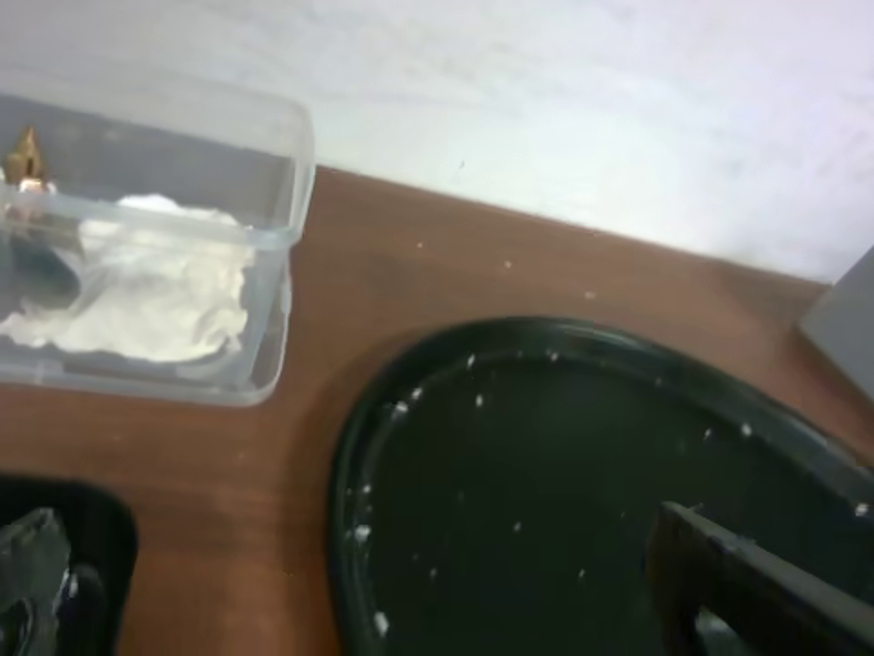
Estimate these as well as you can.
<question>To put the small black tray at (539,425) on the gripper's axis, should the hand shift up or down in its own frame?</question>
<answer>Down</answer>
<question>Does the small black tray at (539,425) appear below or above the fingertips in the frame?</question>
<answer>Above</answer>
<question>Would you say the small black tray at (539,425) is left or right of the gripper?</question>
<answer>Right</answer>
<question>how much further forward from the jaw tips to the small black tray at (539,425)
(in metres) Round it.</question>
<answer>0.22 m</answer>
